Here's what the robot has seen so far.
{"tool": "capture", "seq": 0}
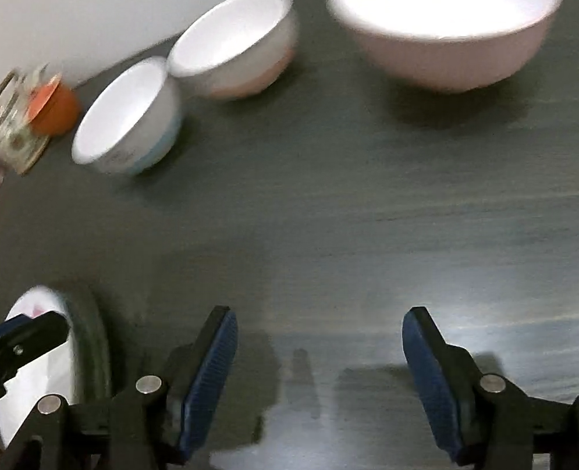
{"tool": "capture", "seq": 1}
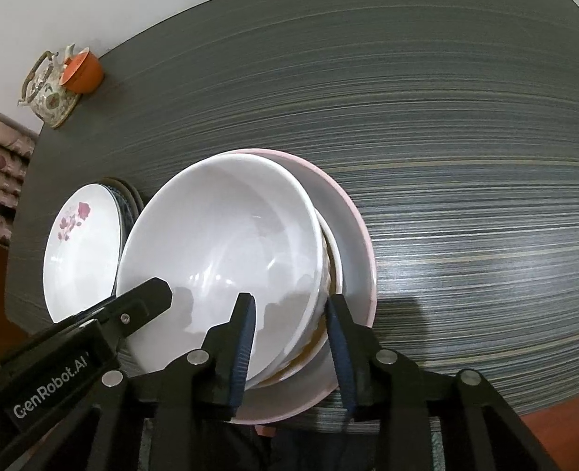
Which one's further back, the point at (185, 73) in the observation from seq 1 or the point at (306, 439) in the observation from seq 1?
the point at (185, 73) in the observation from seq 1

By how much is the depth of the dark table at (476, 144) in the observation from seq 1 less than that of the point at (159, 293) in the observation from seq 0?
6 centimetres

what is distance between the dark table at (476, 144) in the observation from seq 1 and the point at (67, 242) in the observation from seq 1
approximately 44 centimetres

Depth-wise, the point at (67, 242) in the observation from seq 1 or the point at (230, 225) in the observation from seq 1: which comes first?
the point at (230, 225) in the observation from seq 1

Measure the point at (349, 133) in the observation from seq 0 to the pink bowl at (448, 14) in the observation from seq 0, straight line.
approximately 13 centimetres

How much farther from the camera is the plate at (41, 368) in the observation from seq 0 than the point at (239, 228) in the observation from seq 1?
9 centimetres

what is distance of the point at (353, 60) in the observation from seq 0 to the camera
approximately 28 centimetres

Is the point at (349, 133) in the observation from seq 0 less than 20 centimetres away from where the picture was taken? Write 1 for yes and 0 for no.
0

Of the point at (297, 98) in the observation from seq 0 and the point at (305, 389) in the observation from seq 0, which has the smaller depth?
the point at (305, 389) in the observation from seq 0

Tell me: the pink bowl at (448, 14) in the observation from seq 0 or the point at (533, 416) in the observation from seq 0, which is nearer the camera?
the point at (533, 416) in the observation from seq 0

